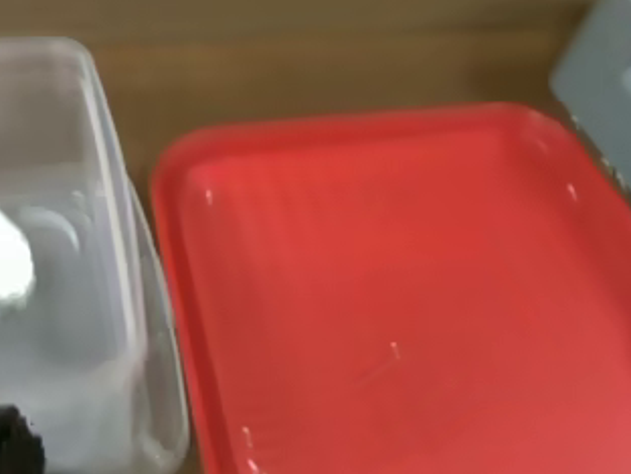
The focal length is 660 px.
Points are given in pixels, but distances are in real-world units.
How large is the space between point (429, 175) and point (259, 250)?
132 millimetres

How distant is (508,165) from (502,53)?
0.474 feet

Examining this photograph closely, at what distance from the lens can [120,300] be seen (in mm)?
229

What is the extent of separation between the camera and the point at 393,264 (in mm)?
385

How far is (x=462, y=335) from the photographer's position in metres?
0.36

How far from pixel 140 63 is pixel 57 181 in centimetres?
12.8

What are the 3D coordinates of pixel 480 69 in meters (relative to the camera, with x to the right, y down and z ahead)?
(0.136, -0.137, 0.527)

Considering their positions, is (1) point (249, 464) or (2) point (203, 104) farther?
(2) point (203, 104)

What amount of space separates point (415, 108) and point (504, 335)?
19.4 cm

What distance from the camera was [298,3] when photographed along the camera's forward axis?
0.50 m

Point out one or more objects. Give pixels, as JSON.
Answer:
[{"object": "clear plastic rectangular tub", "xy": [116, 227]}]

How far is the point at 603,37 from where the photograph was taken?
1.529 feet

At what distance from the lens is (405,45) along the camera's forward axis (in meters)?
0.53

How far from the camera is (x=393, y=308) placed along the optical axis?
36.5 cm

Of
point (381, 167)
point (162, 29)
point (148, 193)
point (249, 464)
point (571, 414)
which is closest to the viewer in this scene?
point (249, 464)

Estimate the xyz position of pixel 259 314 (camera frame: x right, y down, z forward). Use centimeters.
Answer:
(-2.9, 4.1, 35.1)

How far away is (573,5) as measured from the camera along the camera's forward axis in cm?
57.9

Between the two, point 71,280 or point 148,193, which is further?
point 148,193
